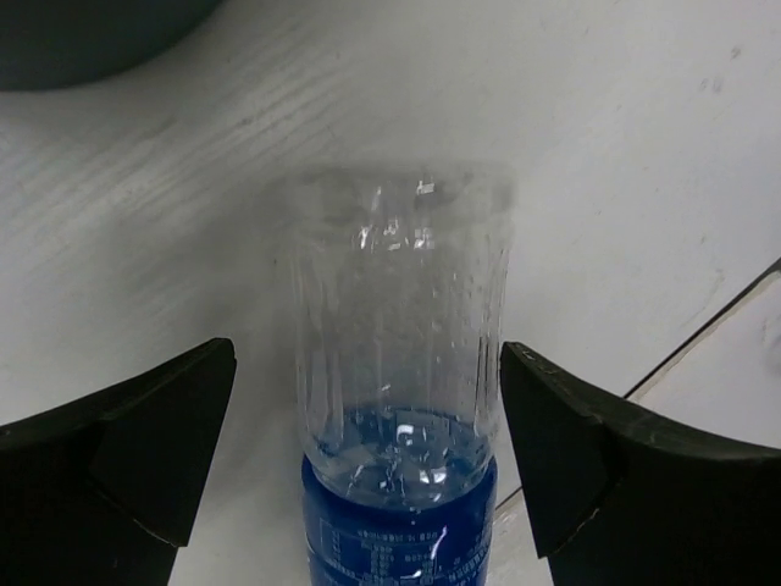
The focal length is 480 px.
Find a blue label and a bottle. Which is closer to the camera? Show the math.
Blue label: at (361, 546), depth ≈ 13.5 cm
Bottle: at (403, 244), depth ≈ 18.1 cm
Depths: 13.5 < 18.1
Closer: blue label
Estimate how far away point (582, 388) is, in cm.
10.1
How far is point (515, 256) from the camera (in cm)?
19.7
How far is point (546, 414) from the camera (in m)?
0.11
